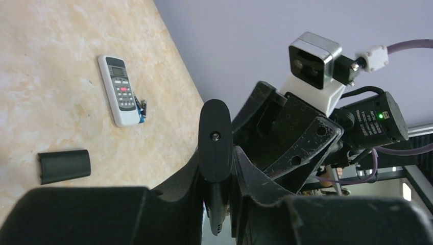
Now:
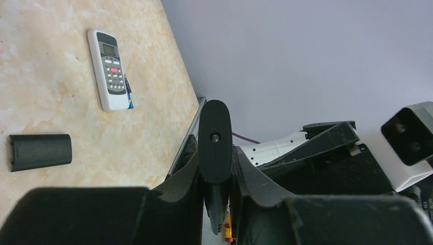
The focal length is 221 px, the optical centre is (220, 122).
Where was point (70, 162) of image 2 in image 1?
[89, 174]
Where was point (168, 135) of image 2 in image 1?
[180, 144]
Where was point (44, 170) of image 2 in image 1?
[67, 183]
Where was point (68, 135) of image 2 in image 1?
[86, 150]
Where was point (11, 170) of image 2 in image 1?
[41, 183]
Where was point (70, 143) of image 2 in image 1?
[88, 158]
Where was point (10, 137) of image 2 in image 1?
[38, 155]
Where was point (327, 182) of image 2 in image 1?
moved
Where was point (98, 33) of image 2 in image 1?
[107, 58]
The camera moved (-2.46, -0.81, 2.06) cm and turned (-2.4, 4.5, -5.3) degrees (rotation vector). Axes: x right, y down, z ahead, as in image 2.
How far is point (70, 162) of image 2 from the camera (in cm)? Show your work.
In image 1: (89, 174)
Lens distortion: small
Without the rotation = (89, 174) rotated by (2.4, -4.5, 5.3) degrees = (61, 153)
Disparity in x = 61 − 70 = -9 px, too small to triangulate
Estimated depth ≈ 28.6 cm
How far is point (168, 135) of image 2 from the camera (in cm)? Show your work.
In image 1: (180, 144)
Lens distortion: small
Without the rotation = (180, 144) rotated by (2.4, -4.5, 5.3) degrees = (160, 130)
Disparity in x = 160 − 168 = -8 px, too small to triangulate
Estimated depth ≈ 55.3 cm
